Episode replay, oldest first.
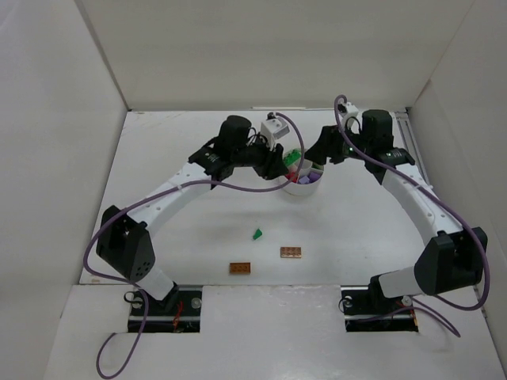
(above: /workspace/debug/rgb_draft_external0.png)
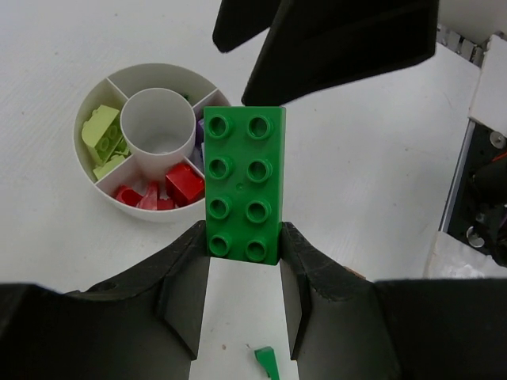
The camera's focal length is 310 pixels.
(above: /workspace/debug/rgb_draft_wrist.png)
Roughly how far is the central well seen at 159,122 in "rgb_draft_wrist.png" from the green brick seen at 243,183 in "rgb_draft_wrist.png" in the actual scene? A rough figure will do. 20 cm
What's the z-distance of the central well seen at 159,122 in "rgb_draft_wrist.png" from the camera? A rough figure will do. 30 cm
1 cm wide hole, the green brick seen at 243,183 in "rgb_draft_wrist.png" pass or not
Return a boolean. False
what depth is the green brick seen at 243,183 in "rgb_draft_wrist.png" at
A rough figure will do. 13 cm
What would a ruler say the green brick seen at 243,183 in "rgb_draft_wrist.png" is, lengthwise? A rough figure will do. 6 cm
